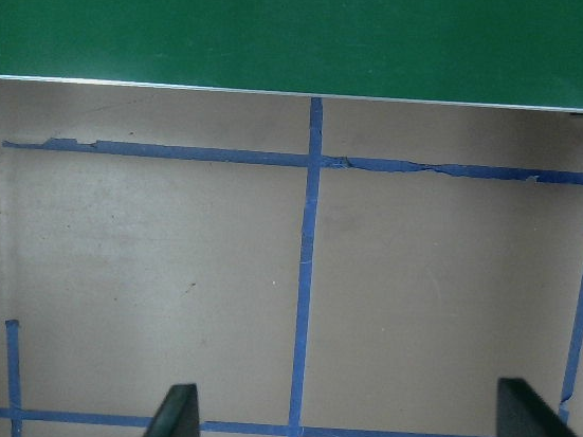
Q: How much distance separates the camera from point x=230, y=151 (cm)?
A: I'd say 39.8 centimetres.
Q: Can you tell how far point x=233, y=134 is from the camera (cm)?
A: 39.6 centimetres.
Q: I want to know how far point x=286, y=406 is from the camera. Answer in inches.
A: That's 17.2 inches.
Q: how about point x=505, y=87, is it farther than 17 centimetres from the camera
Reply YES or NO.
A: YES
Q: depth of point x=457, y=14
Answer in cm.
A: I'd say 30.7 centimetres.
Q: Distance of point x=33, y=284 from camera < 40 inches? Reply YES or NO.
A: YES
